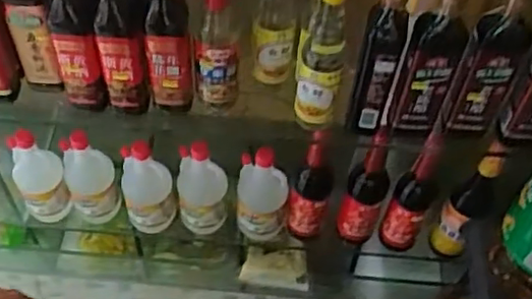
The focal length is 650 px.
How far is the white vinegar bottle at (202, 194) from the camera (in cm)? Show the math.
Opposite edges: (202, 141), (202, 237)
Actual size ~ 17.4 cm
Size in pixels = 237 - 141 = 96 px
Depth = focal length * actual size / size in pixels = 650 * 17.4 / 96 = 117.8 cm
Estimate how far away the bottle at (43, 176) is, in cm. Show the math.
Opposite edges: (26, 129), (49, 223)
Actual size ~ 18.2 cm
Size in pixels = sqrt((49 - 26)**2 + (223 - 129)**2) = 97 px
Depth = focal length * actual size / size in pixels = 650 * 18.2 / 97 = 122.0 cm
